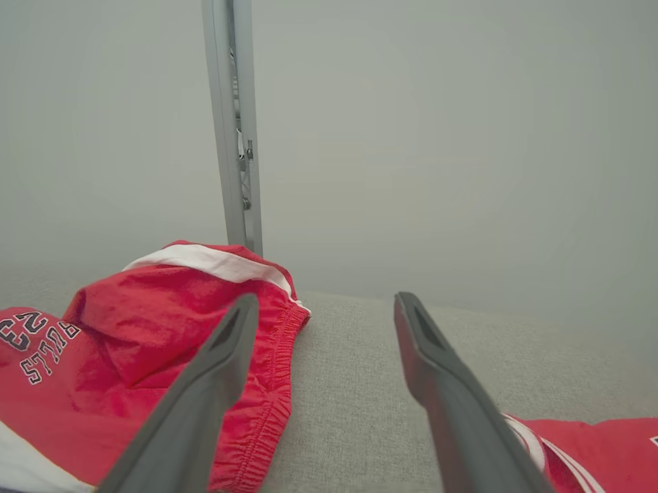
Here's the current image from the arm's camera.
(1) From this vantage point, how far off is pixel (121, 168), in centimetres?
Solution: 67.0
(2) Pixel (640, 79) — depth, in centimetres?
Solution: 49.3
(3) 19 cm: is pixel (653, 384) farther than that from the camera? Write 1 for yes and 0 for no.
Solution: 1
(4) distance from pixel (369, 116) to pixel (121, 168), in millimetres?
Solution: 503
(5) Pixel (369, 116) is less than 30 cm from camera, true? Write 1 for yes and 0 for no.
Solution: 0
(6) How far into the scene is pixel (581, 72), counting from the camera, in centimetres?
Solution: 50.3
